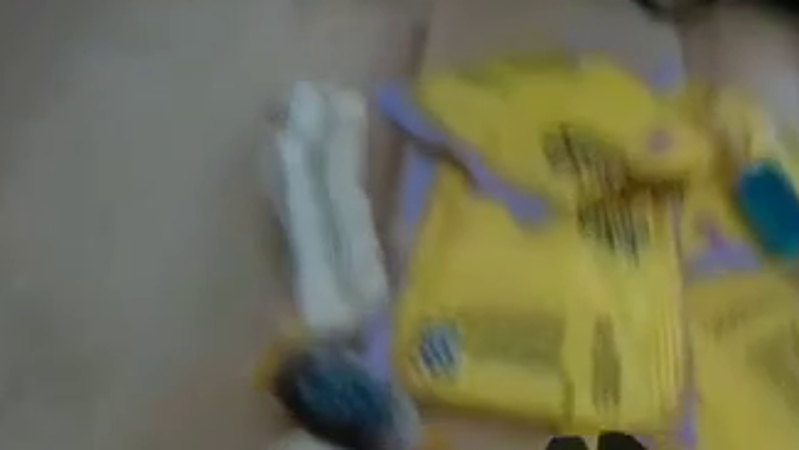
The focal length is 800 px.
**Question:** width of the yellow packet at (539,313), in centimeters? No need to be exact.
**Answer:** Just about 7 centimeters.

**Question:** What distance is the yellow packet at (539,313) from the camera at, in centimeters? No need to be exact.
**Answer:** Estimated at 19 centimeters.

